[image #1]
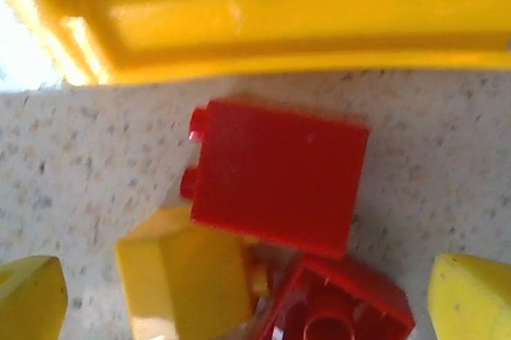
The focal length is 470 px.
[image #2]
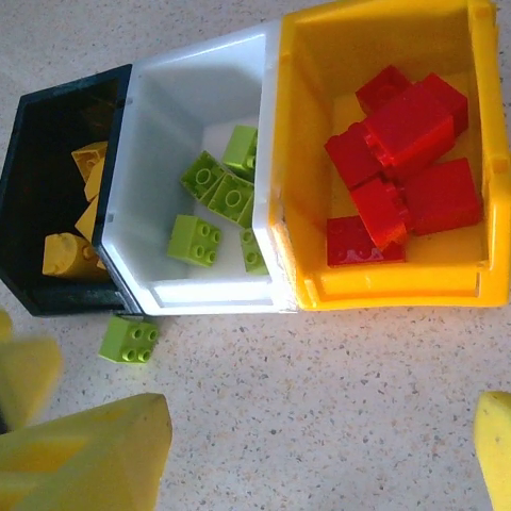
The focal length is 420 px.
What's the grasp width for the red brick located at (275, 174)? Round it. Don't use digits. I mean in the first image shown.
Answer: four centimetres
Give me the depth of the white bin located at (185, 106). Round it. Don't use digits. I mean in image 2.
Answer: thirty-four centimetres
